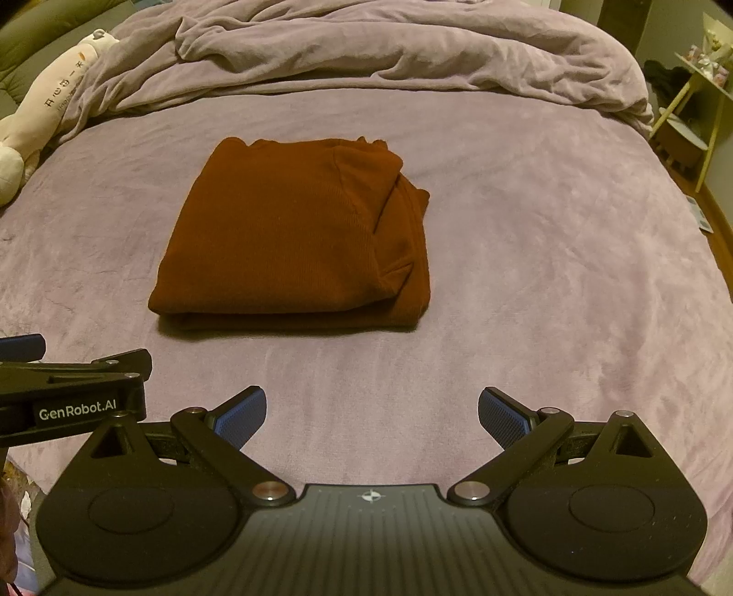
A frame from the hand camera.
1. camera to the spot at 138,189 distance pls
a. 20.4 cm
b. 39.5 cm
b
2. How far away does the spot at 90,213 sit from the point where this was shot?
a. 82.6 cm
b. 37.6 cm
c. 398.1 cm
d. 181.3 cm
b
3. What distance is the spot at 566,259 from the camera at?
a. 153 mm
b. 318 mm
b
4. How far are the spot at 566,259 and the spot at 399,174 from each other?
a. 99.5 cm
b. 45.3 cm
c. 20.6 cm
c
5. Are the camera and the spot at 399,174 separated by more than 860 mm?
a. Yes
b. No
b
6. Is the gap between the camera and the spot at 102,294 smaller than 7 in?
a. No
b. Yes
a
